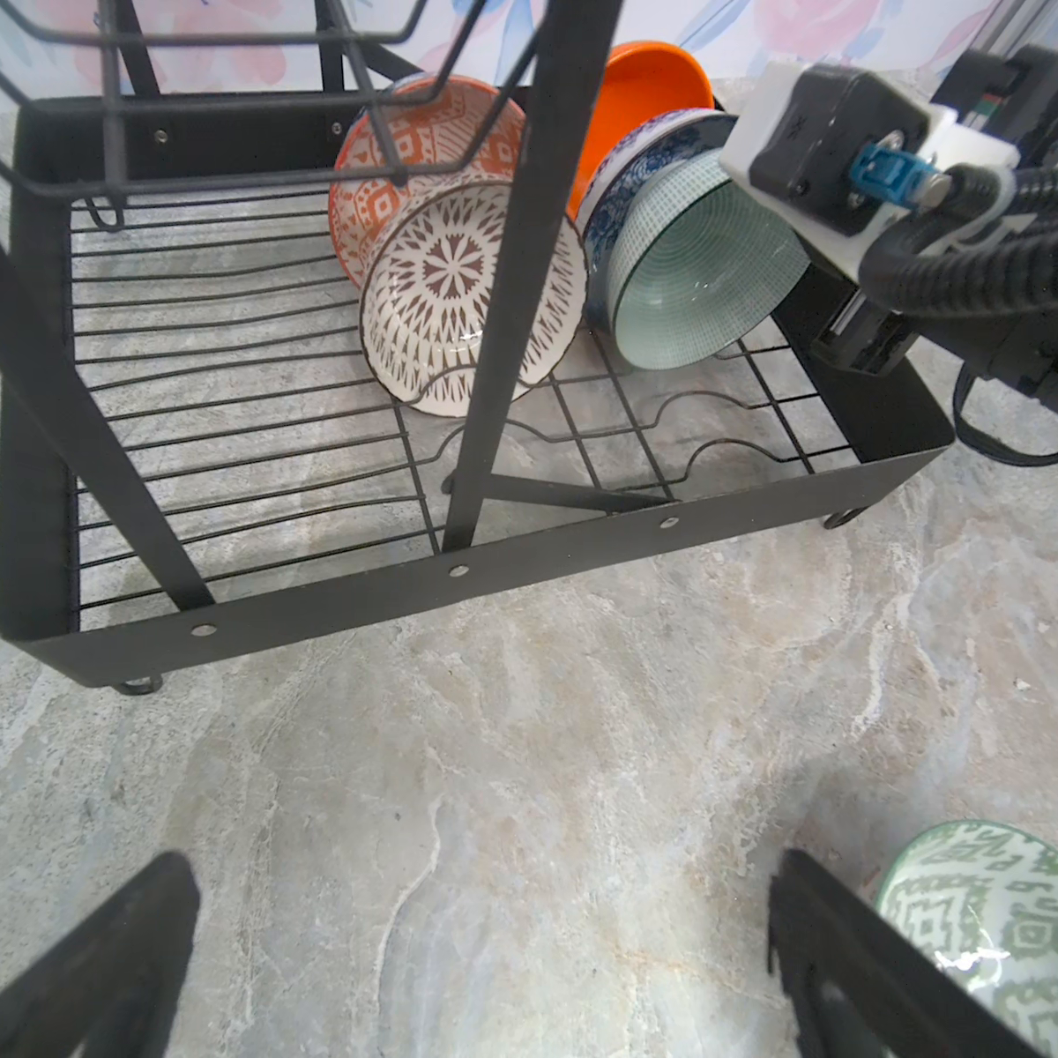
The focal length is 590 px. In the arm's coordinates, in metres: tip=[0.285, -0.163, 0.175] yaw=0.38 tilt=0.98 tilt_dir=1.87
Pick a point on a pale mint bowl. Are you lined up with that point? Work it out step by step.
Pale mint bowl: pixel (694, 257)
Where the gripper would land if lowered straight down: (425, 890)
Error right in the image ~ 0.131 m
Error up in the image ~ 0.282 m
Image right, in the arm's axes = (cos(yaw), sin(yaw)) = (cos(0.38), sin(0.38)) = (0.929, 0.371)
Image up, in the arm's axes = (-sin(yaw), cos(yaw)) = (-0.371, 0.929)
Move = error right * image right + error up * image up = 0.131 * (0.929, 0.371) + 0.282 * (-0.371, 0.929) = (0.017, 0.311) m
Target = tip + move = (0.285, -0.163) + (0.017, 0.311) = (0.302, 0.148) m
Distance to move = sqrt(0.017**2 + 0.311**2) = 0.311 m
Lined up (within 0.02 m)? 0.311 >= 0.02, so no
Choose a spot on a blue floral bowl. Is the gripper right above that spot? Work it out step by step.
Blue floral bowl: pixel (613, 175)
Where the gripper would land if lowered straight down: (425, 890)
Error right in the image ~ 0.074 m
Error up in the image ~ 0.286 m
Image right, in the arm's axes = (cos(yaw), sin(yaw)) = (cos(0.38), sin(0.38)) = (0.929, 0.371)
Image up, in the arm's axes = (-sin(yaw), cos(yaw)) = (-0.371, 0.929)
Move = error right * image right + error up * image up = 0.074 * (0.929, 0.371) + 0.286 * (-0.371, 0.929) = (-0.037, 0.293) m
Target = tip + move = (0.285, -0.163) + (-0.037, 0.293) = (0.248, 0.130) m
Distance to move = sqrt((-0.037)**2 + 0.293**2) = 0.295 m
Lined up (within 0.02 m)? 0.295 >= 0.02, so no
